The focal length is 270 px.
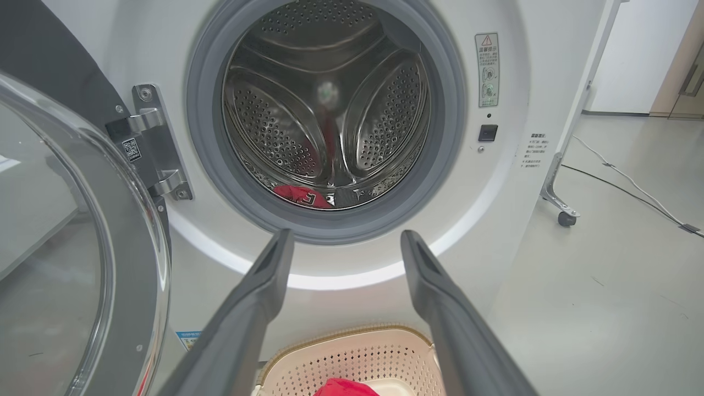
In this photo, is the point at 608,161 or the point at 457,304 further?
the point at 608,161

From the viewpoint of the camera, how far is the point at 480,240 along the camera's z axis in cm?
37.9

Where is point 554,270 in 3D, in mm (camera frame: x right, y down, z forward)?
(565, 216, 740)

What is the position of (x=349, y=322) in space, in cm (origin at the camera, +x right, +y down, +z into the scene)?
(-0.5, 21.0, 44.0)

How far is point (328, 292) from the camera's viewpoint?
0.402 metres

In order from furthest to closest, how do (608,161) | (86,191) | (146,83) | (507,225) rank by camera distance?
1. (608,161)
2. (507,225)
3. (146,83)
4. (86,191)

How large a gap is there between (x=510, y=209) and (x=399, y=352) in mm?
287

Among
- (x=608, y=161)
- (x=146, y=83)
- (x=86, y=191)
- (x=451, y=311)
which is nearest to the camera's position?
(x=451, y=311)

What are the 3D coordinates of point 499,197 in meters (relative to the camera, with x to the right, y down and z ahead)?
(0.190, 0.005, 0.346)

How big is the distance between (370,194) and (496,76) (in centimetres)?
21.6

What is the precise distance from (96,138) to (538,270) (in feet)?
3.039

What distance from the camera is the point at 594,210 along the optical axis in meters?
1.016

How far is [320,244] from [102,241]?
237mm

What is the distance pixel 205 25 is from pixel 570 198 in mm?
1352

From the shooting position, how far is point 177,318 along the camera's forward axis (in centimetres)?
40.2

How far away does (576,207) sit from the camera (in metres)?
1.037

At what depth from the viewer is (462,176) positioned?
1.136ft

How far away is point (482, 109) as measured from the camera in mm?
304

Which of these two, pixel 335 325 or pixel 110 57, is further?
pixel 335 325

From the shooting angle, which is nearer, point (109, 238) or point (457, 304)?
point (457, 304)

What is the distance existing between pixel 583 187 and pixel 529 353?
3.305ft

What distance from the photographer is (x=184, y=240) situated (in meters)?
0.334

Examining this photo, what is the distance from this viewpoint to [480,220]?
0.361 meters
